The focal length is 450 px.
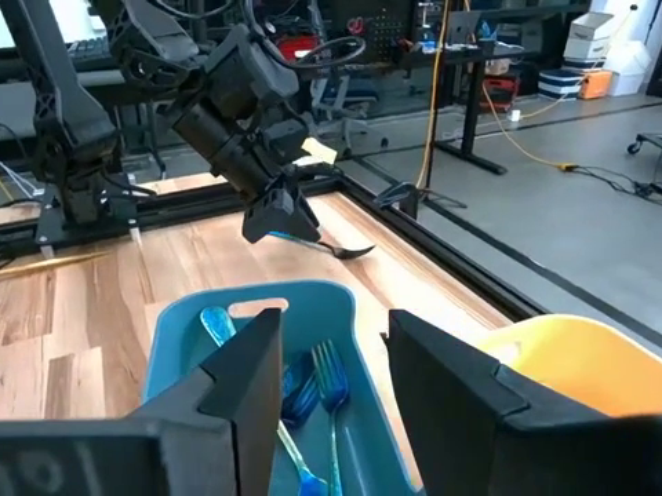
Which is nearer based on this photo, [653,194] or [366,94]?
[653,194]

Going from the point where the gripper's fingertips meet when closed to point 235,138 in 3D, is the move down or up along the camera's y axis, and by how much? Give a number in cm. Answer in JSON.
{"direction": "up", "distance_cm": 12.9}

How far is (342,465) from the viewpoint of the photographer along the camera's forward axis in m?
0.295

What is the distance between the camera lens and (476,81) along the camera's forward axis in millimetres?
3057

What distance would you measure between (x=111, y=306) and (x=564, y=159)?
11.622 feet

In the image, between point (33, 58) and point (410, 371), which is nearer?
point (410, 371)

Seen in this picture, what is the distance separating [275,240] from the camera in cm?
57.1

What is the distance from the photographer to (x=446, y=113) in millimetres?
3909

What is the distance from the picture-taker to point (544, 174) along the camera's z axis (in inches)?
122.59

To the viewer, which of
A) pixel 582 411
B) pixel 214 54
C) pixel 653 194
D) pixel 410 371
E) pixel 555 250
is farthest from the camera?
pixel 653 194

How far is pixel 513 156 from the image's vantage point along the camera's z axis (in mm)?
3412

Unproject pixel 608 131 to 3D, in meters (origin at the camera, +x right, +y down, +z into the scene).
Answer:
(2.344, -0.988, 3.941)

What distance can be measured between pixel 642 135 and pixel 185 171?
3340 millimetres

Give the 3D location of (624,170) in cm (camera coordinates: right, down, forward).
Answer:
(197.2, -52.7, 315.1)

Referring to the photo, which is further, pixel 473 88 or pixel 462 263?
pixel 473 88

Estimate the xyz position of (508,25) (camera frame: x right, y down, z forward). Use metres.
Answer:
(1.857, -2.349, 4.827)

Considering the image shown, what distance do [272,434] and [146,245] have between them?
20.50 inches

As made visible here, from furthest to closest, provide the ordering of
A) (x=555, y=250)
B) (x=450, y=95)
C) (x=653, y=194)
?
(x=450, y=95)
(x=653, y=194)
(x=555, y=250)

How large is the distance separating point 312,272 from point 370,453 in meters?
0.245

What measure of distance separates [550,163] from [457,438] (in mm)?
3633

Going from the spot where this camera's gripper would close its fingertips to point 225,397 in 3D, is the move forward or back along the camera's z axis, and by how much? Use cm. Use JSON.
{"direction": "back", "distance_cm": 4.7}

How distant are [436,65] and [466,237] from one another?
3.037 ft

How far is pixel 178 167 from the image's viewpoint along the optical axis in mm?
3101

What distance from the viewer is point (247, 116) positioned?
0.436m

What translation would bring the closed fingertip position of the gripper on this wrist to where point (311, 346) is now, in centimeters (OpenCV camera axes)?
(-1.9, 6.2, 25.7)

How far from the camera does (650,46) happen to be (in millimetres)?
4772

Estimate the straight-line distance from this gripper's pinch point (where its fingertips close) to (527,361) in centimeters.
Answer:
25.7
